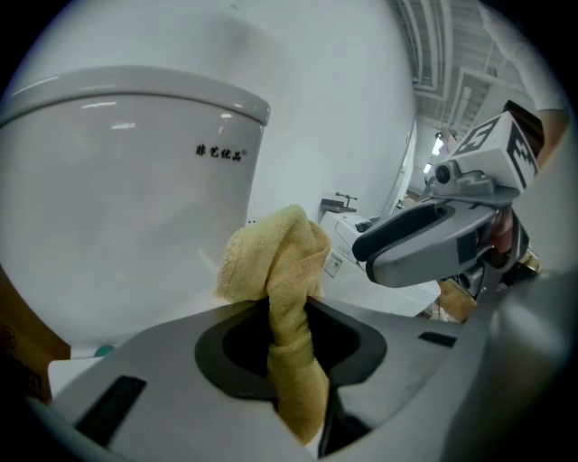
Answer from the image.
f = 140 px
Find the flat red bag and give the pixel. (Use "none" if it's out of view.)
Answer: none
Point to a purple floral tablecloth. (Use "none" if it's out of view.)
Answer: none
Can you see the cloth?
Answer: yes
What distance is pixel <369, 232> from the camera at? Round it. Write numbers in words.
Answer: twelve centimetres
